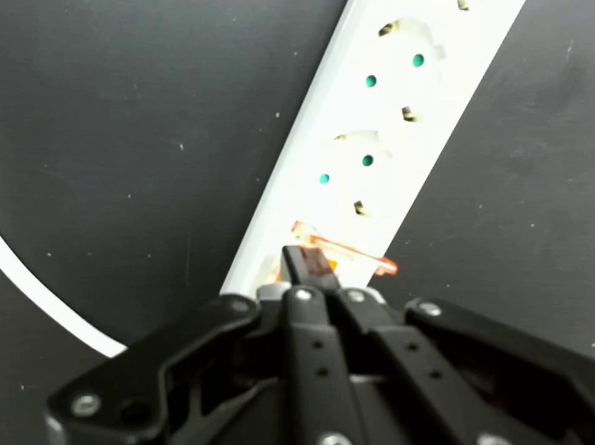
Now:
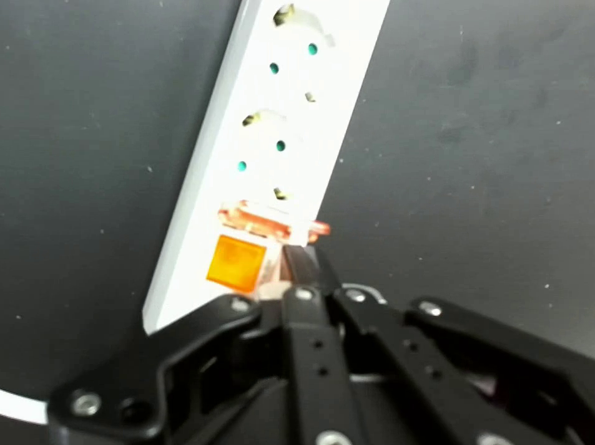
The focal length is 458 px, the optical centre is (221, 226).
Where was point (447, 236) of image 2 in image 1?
[485, 268]
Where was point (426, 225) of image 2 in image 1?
[463, 252]
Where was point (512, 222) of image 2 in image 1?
[570, 270]
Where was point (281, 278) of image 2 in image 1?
moved
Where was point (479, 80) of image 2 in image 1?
[577, 108]
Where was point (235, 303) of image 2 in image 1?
moved
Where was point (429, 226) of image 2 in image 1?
[466, 254]
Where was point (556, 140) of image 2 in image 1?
out of view
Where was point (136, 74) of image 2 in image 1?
[181, 51]
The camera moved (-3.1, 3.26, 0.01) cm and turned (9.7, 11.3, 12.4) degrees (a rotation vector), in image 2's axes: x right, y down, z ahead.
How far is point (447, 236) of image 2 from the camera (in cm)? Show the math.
Same point in image 1: (485, 268)
Lens distortion: small
With the camera's turn undone = (485, 268) rotated by (-9.7, -11.3, -12.4) degrees = (390, 295)
Disparity in y = 295 − 236 = 59 px
Pixels from centre = 295 − 226 = 69 px
Depth = (focal length × move down − pixels from centre × move ahead) / disparity = (458 × 3.26 − 69 × 0.01) / 59 = (1493.08 − 0.69) / 59 = 1492.39 / 59 = 25.3 cm
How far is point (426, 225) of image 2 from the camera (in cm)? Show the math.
Same point in image 1: (463, 252)
Lens distortion: small
With the camera's turn undone = (463, 252) rotated by (-9.7, -11.3, -12.4) degrees = (368, 285)
Disparity in y = 285 − 225 = 60 px
Pixels from centre = 285 − 226 = 59 px
Depth = (focal length × move down − pixels from centre × move ahead) / disparity = (458 × 3.26 − 59 × 0.01) / 60 = (1493.08 − 0.59) / 60 = 1492.49 / 60 = 24.9 cm
